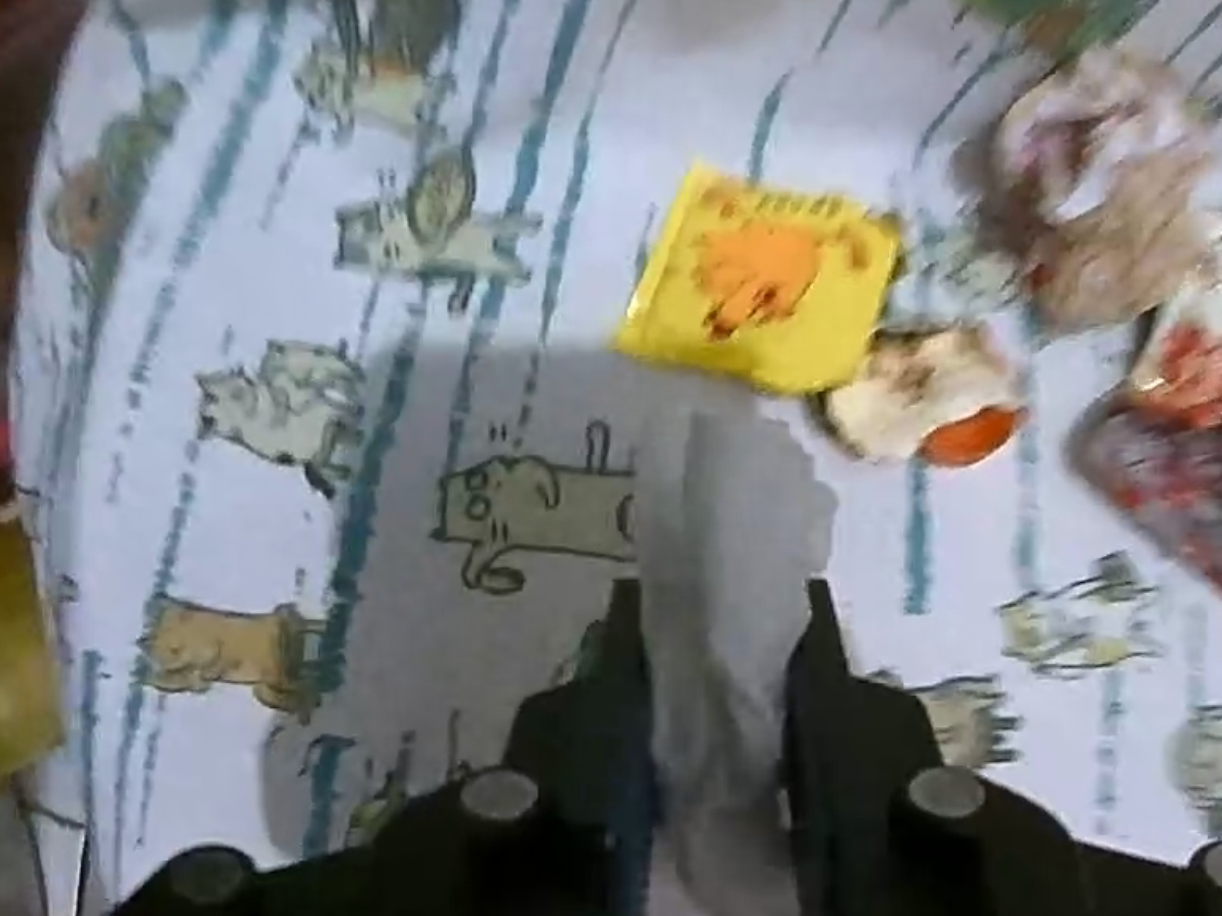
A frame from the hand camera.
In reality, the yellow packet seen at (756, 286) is 5.8 centimetres wide.
